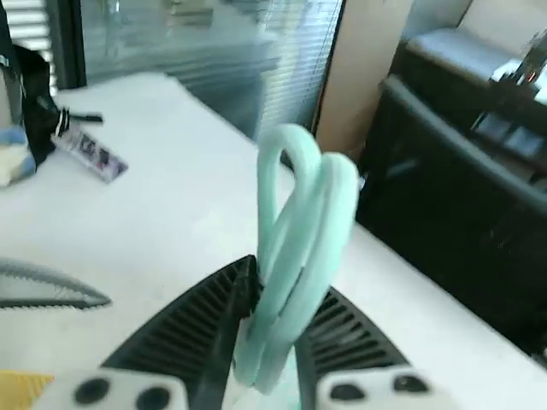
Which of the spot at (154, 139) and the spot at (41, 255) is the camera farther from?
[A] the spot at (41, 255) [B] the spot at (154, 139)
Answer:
B
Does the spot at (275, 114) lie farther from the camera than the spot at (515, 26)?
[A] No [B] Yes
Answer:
A
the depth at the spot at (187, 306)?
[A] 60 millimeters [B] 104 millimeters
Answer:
B
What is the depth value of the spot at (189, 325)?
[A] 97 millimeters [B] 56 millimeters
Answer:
A
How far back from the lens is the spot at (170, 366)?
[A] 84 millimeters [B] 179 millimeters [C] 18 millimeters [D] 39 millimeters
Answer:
A
